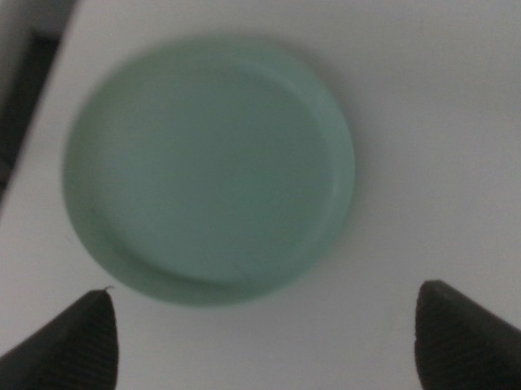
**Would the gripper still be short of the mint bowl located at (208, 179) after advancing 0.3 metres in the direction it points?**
no

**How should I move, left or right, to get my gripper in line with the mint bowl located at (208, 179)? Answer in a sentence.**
Horizontally, the mint bowl located at (208, 179) is offset from the gripper to the left.

